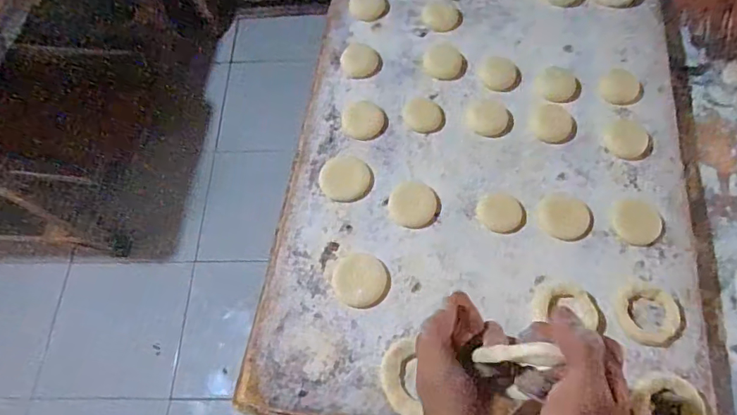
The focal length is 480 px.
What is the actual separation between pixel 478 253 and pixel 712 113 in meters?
0.388

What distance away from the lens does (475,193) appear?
1.708 feet

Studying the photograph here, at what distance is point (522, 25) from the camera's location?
2.009ft

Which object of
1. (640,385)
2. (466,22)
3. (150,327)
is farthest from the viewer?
(150,327)

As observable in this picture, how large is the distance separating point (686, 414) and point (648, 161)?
25.6 cm

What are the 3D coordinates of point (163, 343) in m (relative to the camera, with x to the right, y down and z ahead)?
(-0.590, 0.392, 1.434)

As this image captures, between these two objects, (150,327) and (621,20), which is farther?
(150,327)

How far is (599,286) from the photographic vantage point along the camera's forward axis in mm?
467

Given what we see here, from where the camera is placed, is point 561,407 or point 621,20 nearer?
point 561,407

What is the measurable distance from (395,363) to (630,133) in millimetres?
365

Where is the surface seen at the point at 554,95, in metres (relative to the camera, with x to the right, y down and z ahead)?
(0.223, -0.133, 0.566)

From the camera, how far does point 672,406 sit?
0.413 m

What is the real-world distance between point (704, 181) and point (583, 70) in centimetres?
19.8

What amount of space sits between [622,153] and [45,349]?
5.433ft

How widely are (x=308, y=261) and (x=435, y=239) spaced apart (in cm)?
13.4

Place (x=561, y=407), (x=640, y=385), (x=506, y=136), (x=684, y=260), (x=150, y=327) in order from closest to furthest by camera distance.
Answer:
1. (x=561, y=407)
2. (x=640, y=385)
3. (x=684, y=260)
4. (x=506, y=136)
5. (x=150, y=327)

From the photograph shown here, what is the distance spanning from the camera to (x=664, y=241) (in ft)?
1.596

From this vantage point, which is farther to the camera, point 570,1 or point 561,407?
point 570,1

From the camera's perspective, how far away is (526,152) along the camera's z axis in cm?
53.9

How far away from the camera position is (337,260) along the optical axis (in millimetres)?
500

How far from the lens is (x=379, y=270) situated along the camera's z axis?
49.0 centimetres

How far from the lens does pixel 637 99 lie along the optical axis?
555mm

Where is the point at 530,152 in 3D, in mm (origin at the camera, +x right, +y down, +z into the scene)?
(184, -63, 538)
